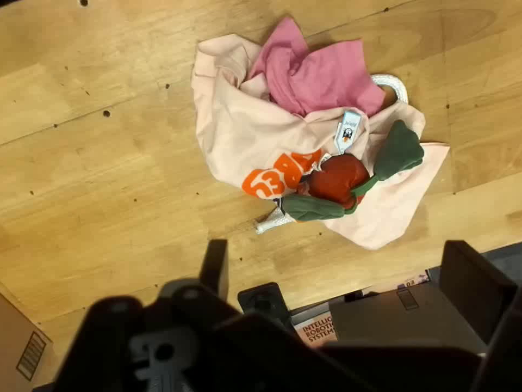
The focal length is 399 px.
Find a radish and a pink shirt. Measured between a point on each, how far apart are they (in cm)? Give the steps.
Radish: at (339, 177), depth ≈ 50.7 cm
Pink shirt: at (320, 78), depth ≈ 50.6 cm
Offset in the image plane ≈ 12.7 cm
Depth offset = 50.7 - 50.6 = 0.1 cm
Distance = sqrt(offset in the image plane^2 + depth offset^2) = sqrt(12.7^2 + 0.1^2) = 12.7 cm
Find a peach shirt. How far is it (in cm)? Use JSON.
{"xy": [256, 128], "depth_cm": 49.3}
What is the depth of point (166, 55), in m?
0.498
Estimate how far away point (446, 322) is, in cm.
106.9
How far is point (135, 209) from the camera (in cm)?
60.7
